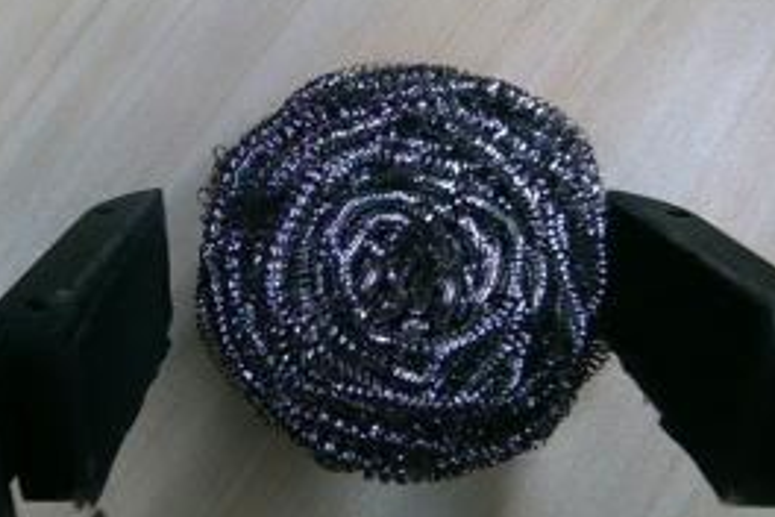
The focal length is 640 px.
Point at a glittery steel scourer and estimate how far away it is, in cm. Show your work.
Position in the image: (406, 257)
Opposite edges: (400, 66), (400, 480)
Size in the image = 480 - 66 = 414 px
Real size ≈ 5.6 cm
Distance = focal length · real size / size in the image = 640 · 5.6 / 414 = 8.7 cm
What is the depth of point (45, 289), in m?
0.07
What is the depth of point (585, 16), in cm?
12.7
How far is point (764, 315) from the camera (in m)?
0.06
